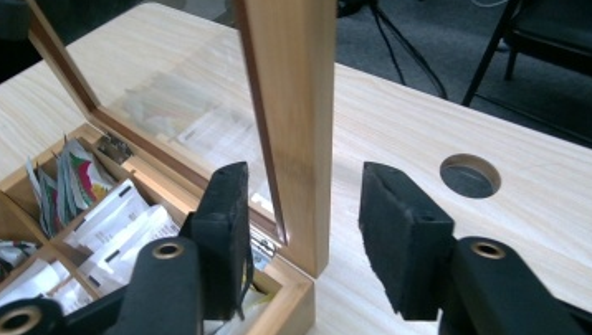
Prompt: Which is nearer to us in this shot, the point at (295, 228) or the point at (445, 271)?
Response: The point at (445, 271)

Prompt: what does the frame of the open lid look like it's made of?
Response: it looks like it's made of wood.

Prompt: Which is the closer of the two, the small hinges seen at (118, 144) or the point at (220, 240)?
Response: The point at (220, 240)

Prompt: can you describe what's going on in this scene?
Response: a dark two-fingered gripper is positioned around the edge of an open box lid with a clear panel. the box sits on a light table and has compartments filled with small packets. there's a dark floor and part of a black chair in the background.

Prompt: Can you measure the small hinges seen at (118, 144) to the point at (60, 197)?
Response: 2.2 inches

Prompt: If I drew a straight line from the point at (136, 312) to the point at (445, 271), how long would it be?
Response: 2.3 inches

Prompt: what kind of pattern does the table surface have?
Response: a light wood grain

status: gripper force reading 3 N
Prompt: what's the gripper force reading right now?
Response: the gripper force reading is 3 N.

